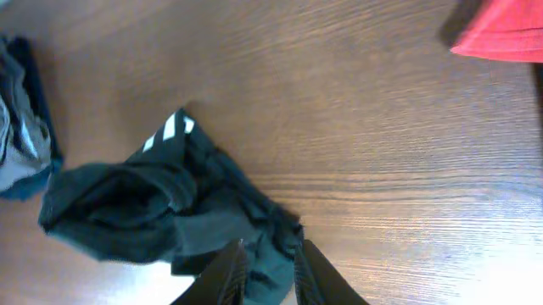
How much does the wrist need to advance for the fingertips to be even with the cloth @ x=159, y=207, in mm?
159mm
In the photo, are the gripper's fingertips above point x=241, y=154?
No
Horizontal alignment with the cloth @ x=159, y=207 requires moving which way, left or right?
Left
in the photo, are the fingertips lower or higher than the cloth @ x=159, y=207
Lower
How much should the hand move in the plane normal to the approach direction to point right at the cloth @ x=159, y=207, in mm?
Left by 113mm; down by 97mm
